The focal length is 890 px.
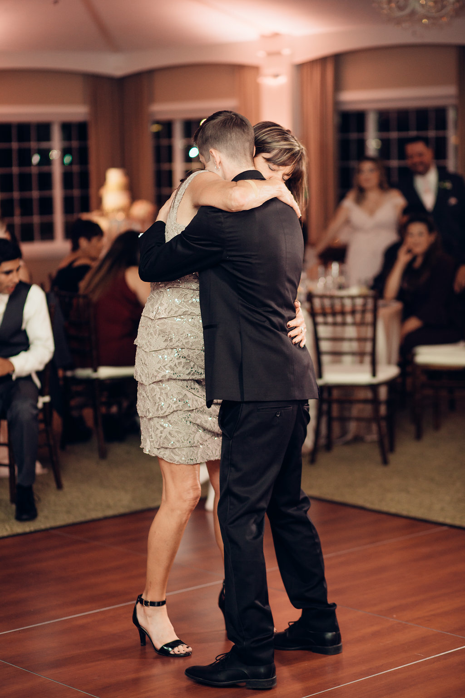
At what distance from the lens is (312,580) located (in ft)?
8.29

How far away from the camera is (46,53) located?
38.4 feet

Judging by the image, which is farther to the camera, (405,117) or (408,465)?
(405,117)

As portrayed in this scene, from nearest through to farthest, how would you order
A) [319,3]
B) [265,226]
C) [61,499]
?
[265,226], [61,499], [319,3]

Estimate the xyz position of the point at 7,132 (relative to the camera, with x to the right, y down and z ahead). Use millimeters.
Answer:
(-3097, -2978, 12336)

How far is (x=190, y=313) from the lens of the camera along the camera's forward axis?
8.14 ft

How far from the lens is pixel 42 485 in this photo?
4.72 metres

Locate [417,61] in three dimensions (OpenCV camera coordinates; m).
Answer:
(2.13, -3.33, 10.34)

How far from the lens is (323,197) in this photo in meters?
10.8

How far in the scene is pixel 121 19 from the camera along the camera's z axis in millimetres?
10281

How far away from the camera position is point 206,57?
36.9 feet

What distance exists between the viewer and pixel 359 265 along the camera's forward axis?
721 centimetres

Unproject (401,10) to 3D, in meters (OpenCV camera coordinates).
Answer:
(1.34, -2.70, 7.12)

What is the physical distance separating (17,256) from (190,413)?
2030mm

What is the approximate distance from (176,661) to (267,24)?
879 centimetres

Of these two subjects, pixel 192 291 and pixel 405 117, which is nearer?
pixel 192 291

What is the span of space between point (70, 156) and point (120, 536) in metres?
9.65

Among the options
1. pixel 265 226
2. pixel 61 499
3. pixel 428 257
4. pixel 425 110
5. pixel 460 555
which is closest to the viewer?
pixel 265 226

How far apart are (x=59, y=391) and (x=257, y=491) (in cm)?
278

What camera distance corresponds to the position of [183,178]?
2.52m

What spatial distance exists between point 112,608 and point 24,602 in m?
0.32

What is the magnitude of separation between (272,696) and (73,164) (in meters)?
11.1

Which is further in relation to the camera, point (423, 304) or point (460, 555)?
point (423, 304)
